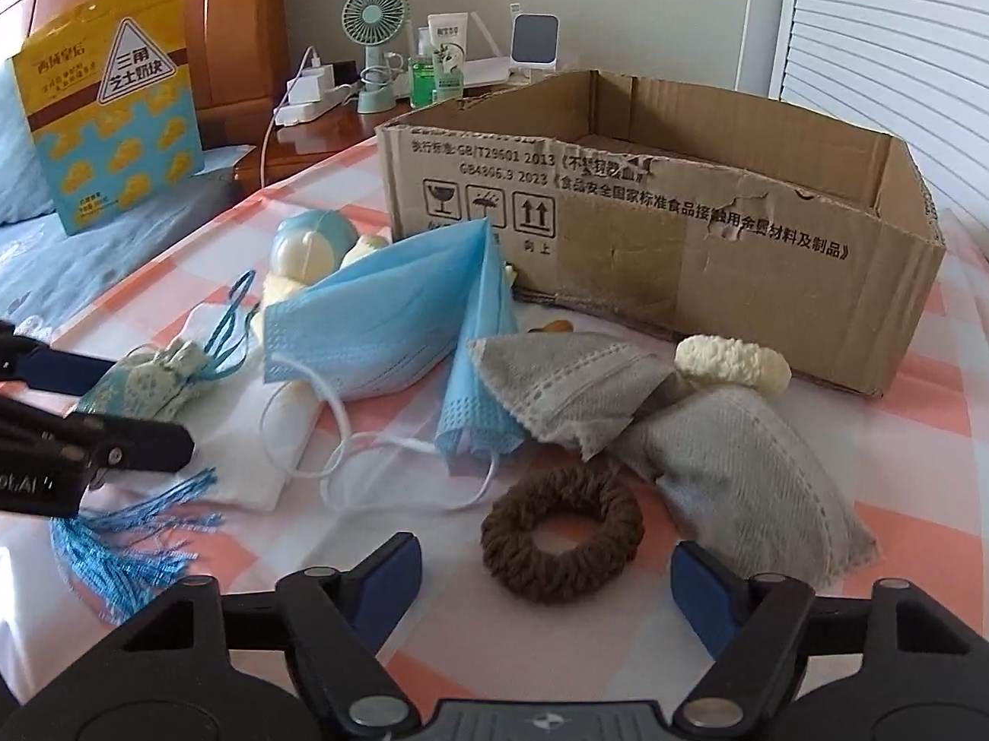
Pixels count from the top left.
Imagine arms parked at each side of the frame. Which arm, right or left, would need to stretch more to reach the cream scrunchie at (731, 363)? Format: JSON
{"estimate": "left"}
To centre the open cardboard box at (719, 237) in the next shot, should the wrist yaw left or right? Format: JSON
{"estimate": "right"}
